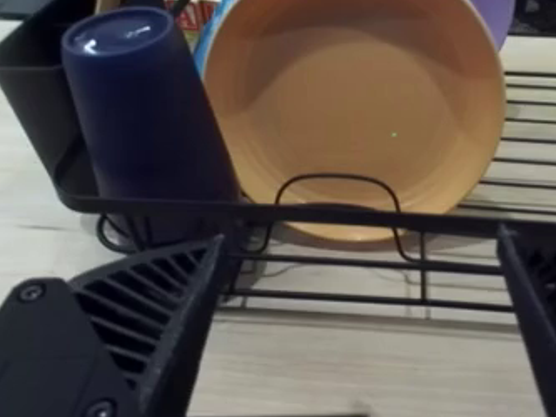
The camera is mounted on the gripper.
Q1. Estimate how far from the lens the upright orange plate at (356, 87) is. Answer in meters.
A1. ~0.361 meters

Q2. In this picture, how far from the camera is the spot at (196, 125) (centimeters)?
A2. ~31.0 centimeters

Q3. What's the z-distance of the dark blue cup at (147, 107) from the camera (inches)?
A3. ~11.3 inches

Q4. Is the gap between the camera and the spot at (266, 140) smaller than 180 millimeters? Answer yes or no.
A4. no

